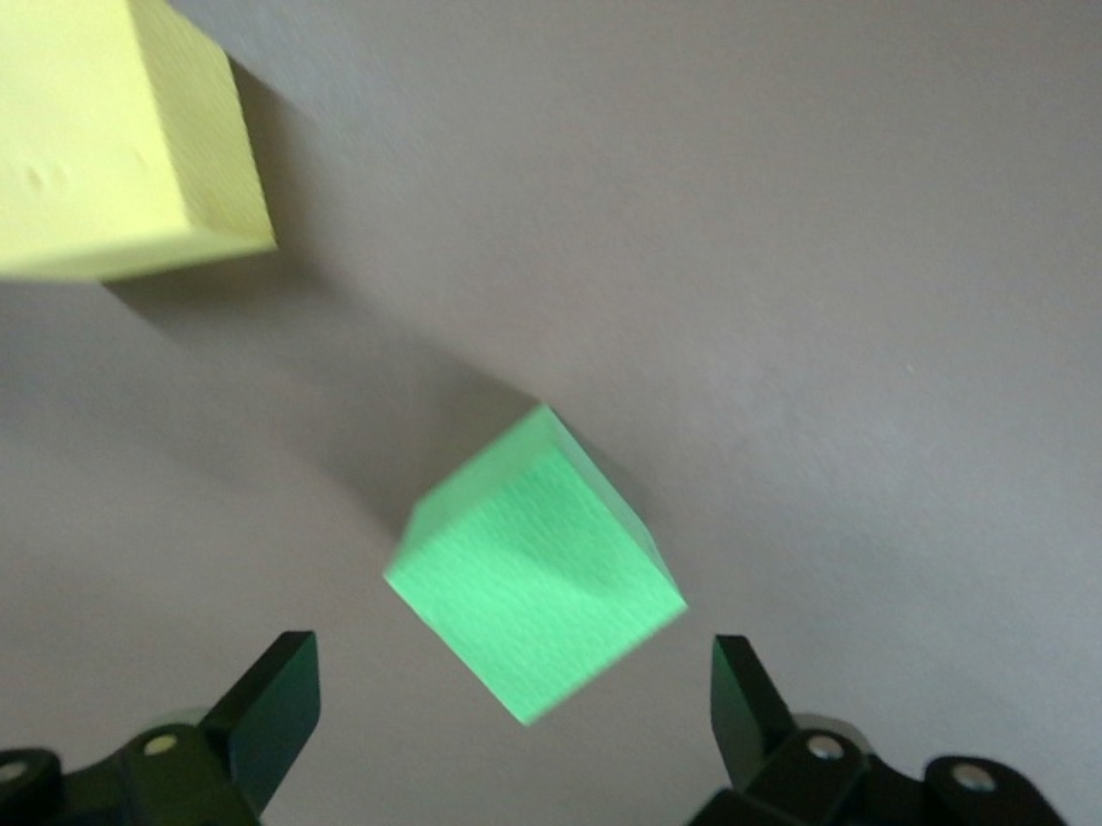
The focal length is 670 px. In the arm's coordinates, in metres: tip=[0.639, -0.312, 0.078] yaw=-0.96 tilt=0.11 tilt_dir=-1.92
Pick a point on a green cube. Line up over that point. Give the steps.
Green cube: at (532, 585)
Where the gripper would land: (514, 630)
Error right in the image ≈ 0.006 m
Error up in the image ≈ 0.013 m
Image right, in the arm's axes = (cos(yaw), sin(yaw)) = (cos(-0.96), sin(-0.96)) = (0.574, -0.819)
Image up, in the arm's axes = (-sin(yaw), cos(yaw)) = (0.819, 0.574)
Move = error right × image right + error up × image up = 0.006 × (0.574, -0.819) + 0.013 × (0.819, 0.574) = (0.014, 0.003) m
New position = tip + move = (0.639, -0.312) + (0.014, 0.003) = (0.653, -0.309) m
Length of the move = √(0.014² + 0.003²) = 0.014 m
Lined up already (within 0.02 m)? 0.014 < 0.02, so yes
